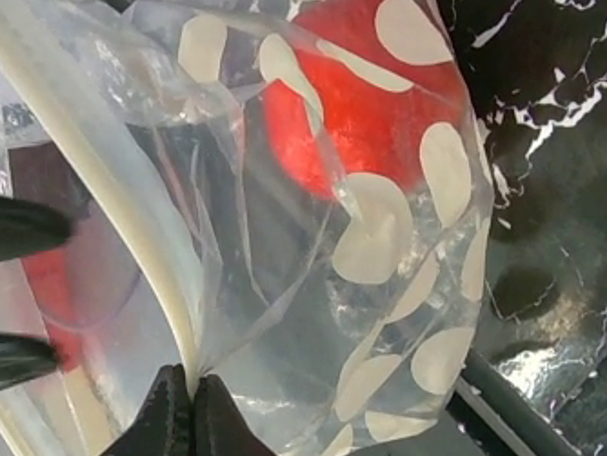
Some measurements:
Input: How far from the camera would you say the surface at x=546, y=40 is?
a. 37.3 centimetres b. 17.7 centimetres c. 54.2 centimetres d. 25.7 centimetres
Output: d
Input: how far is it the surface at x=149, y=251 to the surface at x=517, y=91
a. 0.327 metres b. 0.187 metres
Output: b
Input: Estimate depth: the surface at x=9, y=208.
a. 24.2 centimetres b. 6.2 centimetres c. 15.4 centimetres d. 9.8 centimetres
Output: c
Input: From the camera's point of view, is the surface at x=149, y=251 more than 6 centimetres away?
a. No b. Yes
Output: b
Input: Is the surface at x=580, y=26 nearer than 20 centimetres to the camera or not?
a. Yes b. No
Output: b
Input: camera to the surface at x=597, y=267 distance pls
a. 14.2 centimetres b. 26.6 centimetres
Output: b
